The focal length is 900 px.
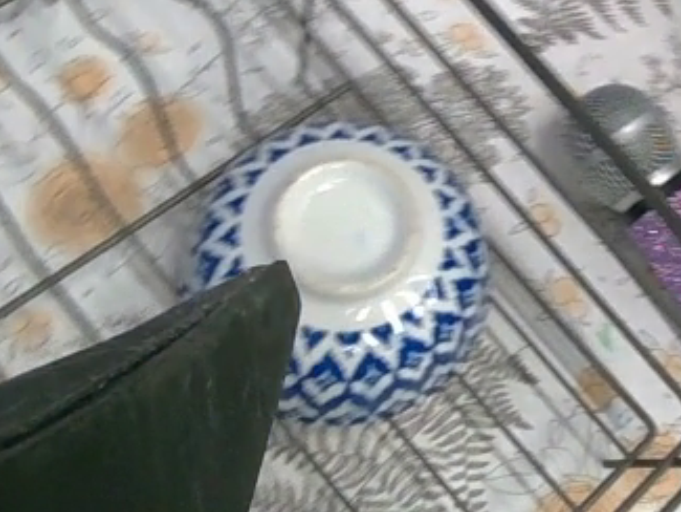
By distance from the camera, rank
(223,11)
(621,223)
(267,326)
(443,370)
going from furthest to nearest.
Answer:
(223,11), (621,223), (443,370), (267,326)

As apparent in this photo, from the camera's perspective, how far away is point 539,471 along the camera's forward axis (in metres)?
0.36

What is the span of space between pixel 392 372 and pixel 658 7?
9.77 inches

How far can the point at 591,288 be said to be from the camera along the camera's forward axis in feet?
1.26

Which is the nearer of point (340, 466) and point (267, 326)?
point (267, 326)

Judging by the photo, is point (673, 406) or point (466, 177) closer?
point (673, 406)

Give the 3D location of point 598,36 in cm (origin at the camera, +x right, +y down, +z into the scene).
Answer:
(12.7, -10.8, 42.7)

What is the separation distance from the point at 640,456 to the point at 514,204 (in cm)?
12.1

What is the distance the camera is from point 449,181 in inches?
13.18

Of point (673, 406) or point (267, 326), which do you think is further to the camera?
point (673, 406)

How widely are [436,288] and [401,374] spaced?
3.2cm

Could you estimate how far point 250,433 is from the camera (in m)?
0.14

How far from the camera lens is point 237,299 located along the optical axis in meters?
0.13

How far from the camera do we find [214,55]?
414 mm

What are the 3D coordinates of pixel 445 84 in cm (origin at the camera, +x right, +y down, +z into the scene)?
(4.9, -7.9, 41.5)

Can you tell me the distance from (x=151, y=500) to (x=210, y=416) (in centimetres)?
1.7

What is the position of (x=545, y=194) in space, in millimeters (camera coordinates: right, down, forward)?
(93, -28, 402)

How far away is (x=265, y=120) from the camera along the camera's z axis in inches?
16.01

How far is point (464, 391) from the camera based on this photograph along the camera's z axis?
37.4 centimetres

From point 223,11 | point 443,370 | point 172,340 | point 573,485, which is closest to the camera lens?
point 172,340

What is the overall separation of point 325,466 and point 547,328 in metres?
0.11

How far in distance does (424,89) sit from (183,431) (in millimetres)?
319

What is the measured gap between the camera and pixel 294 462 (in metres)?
0.36
